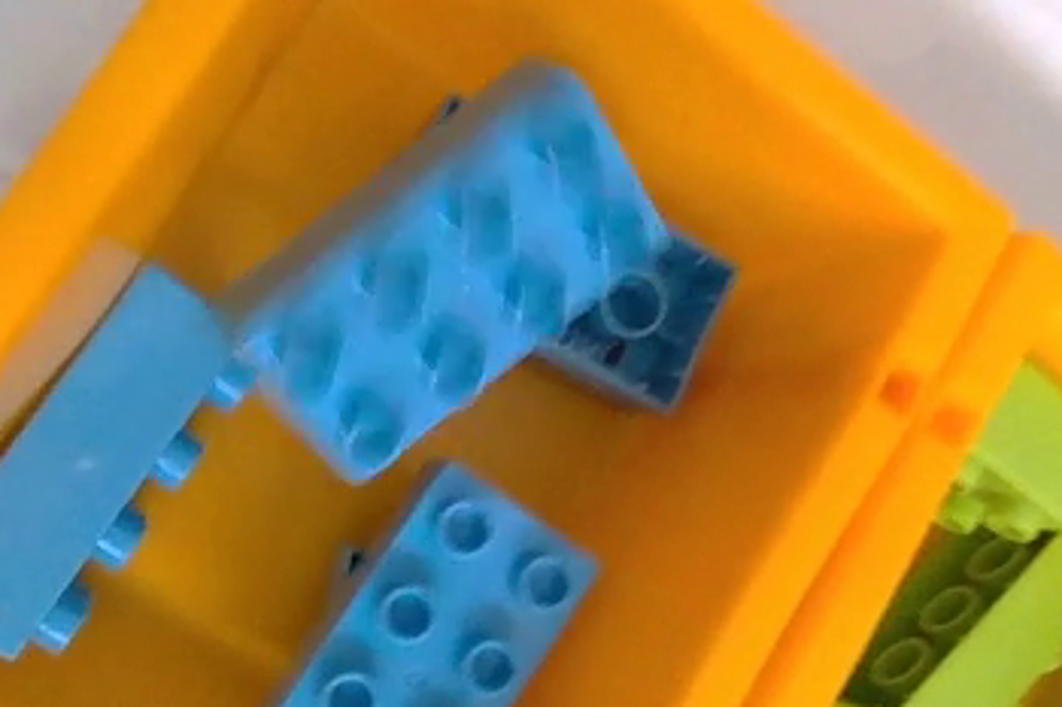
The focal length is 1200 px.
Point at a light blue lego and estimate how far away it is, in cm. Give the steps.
Position in the image: (517, 213)
Edge pixels: (275, 398), (614, 141)
Size in pixels = √((614 − 275)² + (398 − 141)²) = 425 px
Actual size ≈ 6.4 cm
Distance = focal length × actual size / size in pixels = 1200 × 6.4 / 425 = 18.1 cm
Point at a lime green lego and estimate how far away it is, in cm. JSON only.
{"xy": [1042, 456], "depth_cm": 20.1}
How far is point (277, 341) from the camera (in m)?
0.171
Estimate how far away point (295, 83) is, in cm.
22.0
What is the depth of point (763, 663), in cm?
17.3
